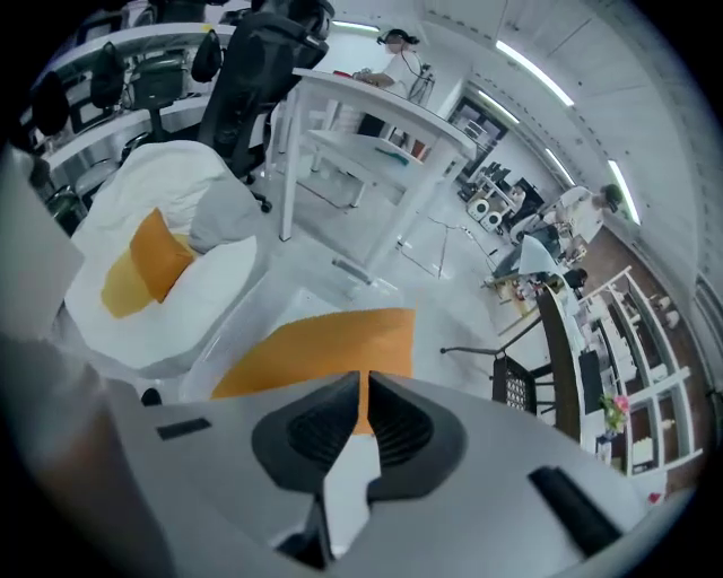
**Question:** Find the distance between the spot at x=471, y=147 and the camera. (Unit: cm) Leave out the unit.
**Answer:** 26.8

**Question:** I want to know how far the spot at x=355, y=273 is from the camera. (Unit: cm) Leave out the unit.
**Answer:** 66.0

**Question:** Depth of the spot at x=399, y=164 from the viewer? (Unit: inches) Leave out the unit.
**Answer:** 23.9

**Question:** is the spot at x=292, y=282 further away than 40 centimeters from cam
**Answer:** yes

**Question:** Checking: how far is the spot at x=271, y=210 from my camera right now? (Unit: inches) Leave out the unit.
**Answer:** 39.0

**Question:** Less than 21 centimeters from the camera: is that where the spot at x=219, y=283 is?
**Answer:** no

